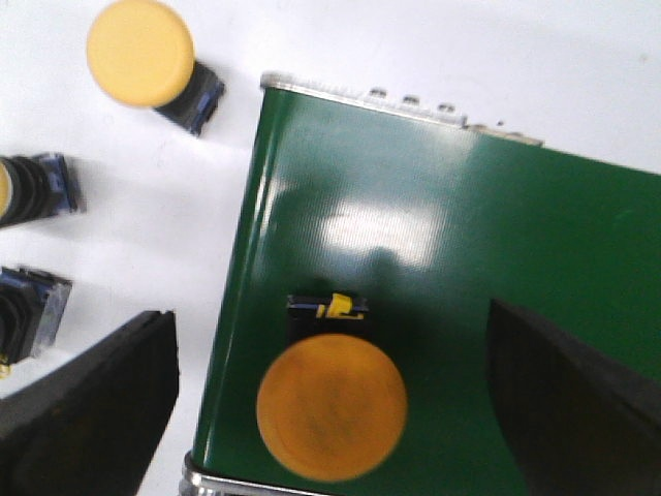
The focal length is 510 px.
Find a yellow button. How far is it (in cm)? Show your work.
Pixel: (140, 54)
Edge pixels: (87, 53), (193, 53)
Size in the image = 193 - 87 = 106 px
Physical size ≈ 3.8 cm
Distance = focal length · physical size / size in the image = 510 · 3.8 / 106 = 18.3 cm
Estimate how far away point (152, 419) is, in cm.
9.8
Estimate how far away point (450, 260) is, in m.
0.201
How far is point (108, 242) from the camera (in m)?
0.261
